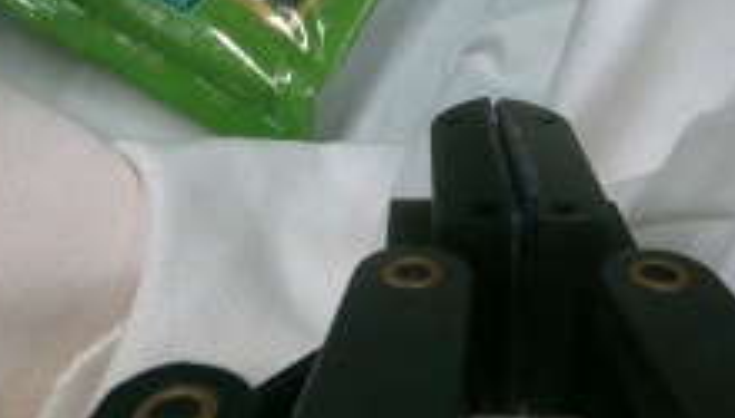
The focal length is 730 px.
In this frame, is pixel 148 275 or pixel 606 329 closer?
pixel 606 329

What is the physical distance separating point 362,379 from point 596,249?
34mm

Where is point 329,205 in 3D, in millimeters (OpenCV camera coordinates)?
(-7, -1, 134)

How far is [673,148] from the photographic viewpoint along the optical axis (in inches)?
4.63

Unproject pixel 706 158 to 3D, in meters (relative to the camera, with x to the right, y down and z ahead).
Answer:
(0.051, -0.007, 0.104)

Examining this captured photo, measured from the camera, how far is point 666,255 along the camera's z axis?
0.078m

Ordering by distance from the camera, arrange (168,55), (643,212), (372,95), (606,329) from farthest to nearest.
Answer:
(372,95)
(168,55)
(643,212)
(606,329)

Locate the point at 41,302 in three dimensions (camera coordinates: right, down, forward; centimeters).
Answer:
(-4.8, 1.4, 11.5)

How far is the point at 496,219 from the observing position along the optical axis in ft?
0.275

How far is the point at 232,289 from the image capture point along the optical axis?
0.389 feet

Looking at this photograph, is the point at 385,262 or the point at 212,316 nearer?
the point at 385,262

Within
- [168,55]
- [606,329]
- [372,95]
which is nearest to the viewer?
[606,329]

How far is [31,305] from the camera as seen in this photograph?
0.375 feet

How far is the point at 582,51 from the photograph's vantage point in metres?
0.121

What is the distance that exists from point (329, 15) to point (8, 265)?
0.254 feet

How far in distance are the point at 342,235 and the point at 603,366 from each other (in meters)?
0.062

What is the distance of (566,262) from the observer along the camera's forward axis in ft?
0.269

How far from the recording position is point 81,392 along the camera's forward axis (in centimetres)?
11.5

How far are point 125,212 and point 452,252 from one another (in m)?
0.059

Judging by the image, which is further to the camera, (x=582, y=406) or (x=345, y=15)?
(x=345, y=15)

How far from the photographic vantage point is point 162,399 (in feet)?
0.213
